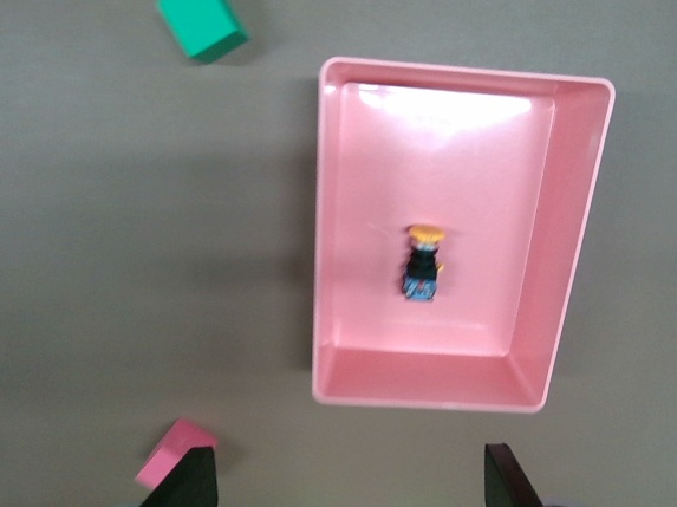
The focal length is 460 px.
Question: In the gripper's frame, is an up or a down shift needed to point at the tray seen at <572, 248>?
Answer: up

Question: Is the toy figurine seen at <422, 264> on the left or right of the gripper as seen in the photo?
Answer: right

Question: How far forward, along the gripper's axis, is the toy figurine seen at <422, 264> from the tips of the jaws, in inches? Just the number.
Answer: 13.1

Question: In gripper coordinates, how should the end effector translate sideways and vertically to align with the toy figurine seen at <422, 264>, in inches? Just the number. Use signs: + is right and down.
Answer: [2.3, -1.7]

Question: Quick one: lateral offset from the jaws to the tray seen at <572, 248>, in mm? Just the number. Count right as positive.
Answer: 194

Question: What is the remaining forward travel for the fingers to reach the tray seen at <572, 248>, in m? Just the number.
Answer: 0.274

